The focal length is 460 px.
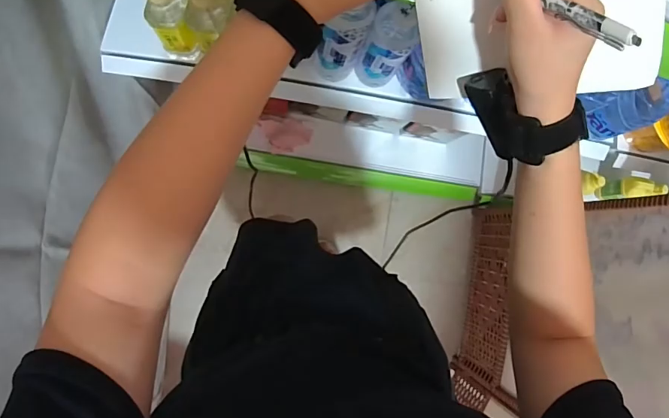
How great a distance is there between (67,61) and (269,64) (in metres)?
0.48

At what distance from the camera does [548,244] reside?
316 mm

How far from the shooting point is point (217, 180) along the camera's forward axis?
27.8 centimetres

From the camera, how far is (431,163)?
1236mm

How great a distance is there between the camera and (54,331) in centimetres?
22.1

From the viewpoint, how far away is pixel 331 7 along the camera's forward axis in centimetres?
25.8

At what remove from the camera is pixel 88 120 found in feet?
2.16

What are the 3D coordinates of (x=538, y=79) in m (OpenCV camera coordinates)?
(0.126, -0.078, 0.256)

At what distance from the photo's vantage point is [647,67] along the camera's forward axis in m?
0.32

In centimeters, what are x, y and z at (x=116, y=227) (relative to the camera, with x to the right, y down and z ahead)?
(-12.7, 1.4, 24.8)

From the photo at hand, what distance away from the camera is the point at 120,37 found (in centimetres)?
66.6

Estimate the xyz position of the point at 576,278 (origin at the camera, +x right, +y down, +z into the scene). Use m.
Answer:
(0.190, 0.060, 0.327)

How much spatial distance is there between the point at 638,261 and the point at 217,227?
1.10 m

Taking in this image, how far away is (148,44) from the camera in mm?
693
